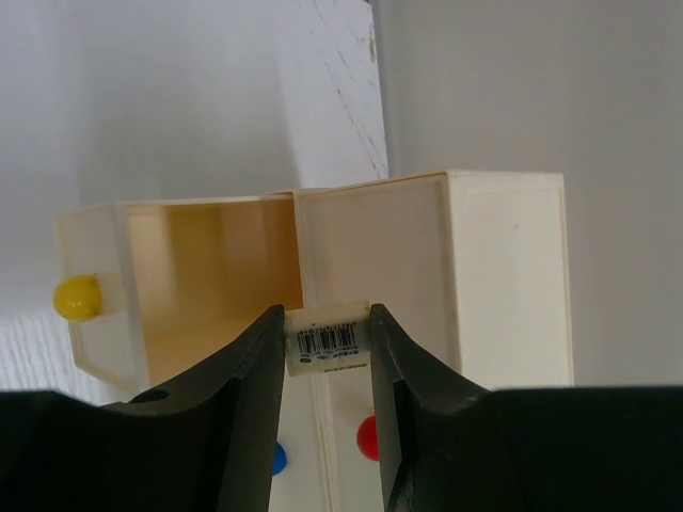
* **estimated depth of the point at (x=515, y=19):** 45 centimeters.
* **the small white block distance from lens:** 14 centimeters.
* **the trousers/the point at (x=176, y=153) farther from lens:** No trousers visible.
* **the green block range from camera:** Green block not visible.
